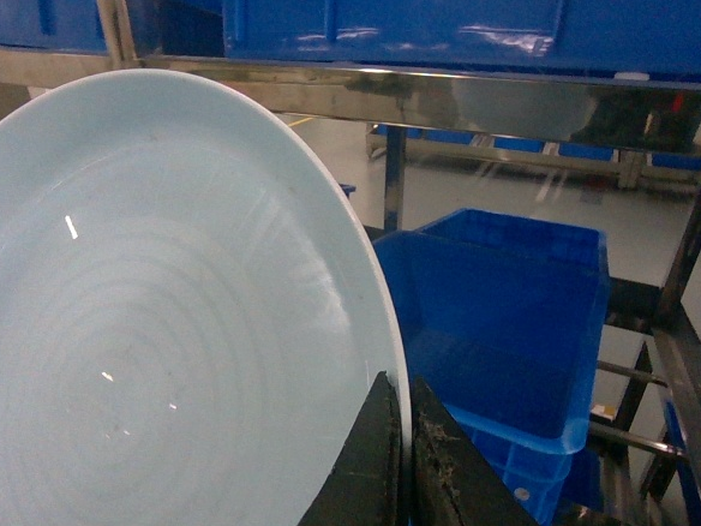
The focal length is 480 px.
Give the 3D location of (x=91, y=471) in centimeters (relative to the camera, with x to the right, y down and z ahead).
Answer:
(-7.0, 5.7, 12.9)

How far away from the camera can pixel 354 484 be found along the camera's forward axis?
0.223 feet

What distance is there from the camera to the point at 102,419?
132 mm

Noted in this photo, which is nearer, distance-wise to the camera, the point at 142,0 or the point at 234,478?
the point at 234,478

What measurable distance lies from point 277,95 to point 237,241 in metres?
0.357

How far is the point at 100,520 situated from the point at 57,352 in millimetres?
49

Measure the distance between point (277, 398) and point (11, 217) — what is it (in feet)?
0.351

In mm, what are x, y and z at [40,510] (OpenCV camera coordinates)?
(-84, 68, 129)

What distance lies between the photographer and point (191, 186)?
0.132 meters

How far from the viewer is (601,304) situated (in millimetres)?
607

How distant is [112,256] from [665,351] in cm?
103.6

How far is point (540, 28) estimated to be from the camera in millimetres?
353

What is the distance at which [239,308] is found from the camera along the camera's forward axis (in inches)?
4.79

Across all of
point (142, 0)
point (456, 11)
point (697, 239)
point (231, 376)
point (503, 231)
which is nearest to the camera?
point (231, 376)

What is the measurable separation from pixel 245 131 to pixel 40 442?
106 millimetres

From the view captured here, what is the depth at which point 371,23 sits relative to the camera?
1.360 feet

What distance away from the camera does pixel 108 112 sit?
13.4 centimetres

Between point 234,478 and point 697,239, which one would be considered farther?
point 697,239

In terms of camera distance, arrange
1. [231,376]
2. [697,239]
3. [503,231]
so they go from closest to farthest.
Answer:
[231,376] < [697,239] < [503,231]

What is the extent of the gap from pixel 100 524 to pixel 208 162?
9.9cm

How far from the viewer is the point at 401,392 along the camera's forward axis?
87 millimetres

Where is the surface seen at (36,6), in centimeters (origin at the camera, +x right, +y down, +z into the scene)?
(-40.8, -33.3, 64.0)
